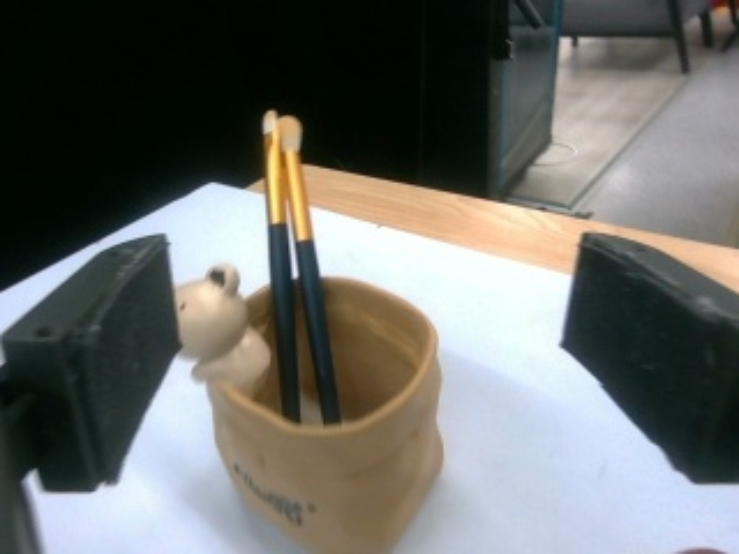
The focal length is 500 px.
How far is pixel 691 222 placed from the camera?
1606 mm

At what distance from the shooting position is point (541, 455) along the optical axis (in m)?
0.205

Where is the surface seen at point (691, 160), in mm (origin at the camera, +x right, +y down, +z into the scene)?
(1190, -433, 1930)

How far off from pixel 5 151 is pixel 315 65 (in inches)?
28.73

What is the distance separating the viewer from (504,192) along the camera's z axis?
5.907 ft

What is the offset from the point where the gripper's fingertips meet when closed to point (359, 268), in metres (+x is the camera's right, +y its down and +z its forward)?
(-0.009, -0.012, 0.216)

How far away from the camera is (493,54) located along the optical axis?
1.302 m

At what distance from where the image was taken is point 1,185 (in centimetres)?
86.0

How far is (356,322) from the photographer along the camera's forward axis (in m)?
0.188

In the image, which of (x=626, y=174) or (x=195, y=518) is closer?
(x=195, y=518)

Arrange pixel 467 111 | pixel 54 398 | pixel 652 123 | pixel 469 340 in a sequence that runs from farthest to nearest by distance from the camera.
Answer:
pixel 652 123 > pixel 467 111 > pixel 469 340 > pixel 54 398

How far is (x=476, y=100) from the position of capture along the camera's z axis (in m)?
1.353

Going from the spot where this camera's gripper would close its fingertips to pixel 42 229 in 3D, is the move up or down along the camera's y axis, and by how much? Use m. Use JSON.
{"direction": "up", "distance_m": 0.100}

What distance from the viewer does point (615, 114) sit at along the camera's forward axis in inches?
94.79

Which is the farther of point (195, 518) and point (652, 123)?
point (652, 123)

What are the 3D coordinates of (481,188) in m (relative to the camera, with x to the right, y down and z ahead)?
(0.326, -0.261, 1.498)

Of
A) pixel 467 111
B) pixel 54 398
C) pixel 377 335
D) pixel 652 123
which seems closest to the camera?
pixel 54 398

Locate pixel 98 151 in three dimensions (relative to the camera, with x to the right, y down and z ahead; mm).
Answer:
(-553, -257, 985)

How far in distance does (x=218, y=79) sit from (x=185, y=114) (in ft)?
0.397

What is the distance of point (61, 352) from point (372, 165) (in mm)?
1387

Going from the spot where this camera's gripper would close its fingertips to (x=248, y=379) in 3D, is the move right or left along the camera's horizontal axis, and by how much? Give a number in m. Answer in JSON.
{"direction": "left", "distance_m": 0.038}

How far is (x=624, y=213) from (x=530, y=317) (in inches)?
64.05

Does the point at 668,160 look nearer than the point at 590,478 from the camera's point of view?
No

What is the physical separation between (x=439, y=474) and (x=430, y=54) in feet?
4.031

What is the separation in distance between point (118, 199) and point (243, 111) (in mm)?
393

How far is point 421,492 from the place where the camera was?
0.577 ft

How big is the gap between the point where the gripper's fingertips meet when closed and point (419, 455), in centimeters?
7.2
